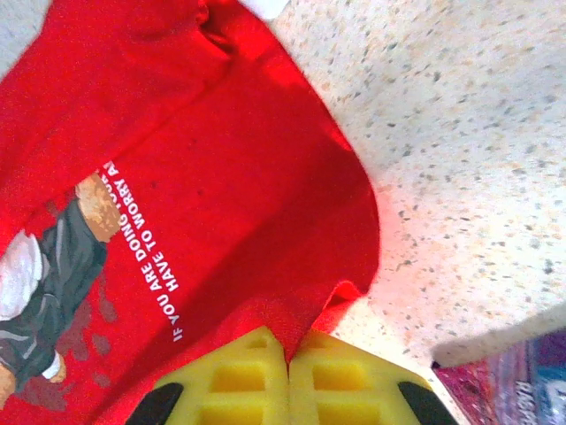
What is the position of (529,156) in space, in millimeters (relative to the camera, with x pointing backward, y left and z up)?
(-147, -105, 26)

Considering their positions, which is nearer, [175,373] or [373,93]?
[175,373]

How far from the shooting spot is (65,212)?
26.0 cm

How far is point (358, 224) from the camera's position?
175mm

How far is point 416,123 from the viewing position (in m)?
0.16

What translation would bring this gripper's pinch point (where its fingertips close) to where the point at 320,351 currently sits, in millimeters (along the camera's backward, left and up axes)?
(18, -6, 5)

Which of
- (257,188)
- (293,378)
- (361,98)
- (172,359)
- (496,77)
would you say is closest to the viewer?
(293,378)

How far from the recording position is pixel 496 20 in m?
0.15

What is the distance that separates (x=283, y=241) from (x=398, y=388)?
0.14m

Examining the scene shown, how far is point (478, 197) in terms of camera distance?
15.6cm

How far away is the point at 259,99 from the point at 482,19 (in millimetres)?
110

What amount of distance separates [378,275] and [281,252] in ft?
0.17

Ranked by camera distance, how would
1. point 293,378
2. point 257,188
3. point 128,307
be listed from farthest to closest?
point 128,307, point 257,188, point 293,378

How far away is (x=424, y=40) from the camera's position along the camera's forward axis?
15.8 centimetres

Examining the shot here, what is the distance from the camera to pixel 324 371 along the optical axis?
0.07 m

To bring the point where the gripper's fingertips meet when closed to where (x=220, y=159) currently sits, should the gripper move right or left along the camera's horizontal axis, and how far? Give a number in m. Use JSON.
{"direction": "left", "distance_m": 0.039}

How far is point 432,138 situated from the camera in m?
0.16

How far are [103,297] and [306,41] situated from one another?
0.22 meters

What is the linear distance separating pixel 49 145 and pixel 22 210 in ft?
0.21

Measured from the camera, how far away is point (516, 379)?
0.461ft

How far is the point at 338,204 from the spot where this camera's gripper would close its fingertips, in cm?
9.9

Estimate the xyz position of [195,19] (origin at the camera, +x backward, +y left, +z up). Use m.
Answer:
(-0.180, 0.047, 0.102)

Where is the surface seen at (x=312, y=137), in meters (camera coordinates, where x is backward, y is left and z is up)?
(-0.181, -0.015, 0.041)

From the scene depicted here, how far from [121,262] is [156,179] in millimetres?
68

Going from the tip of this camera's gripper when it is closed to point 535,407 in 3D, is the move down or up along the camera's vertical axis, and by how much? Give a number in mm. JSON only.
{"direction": "down", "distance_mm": 40}

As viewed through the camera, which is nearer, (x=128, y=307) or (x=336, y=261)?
(x=336, y=261)

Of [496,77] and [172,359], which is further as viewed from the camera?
[172,359]
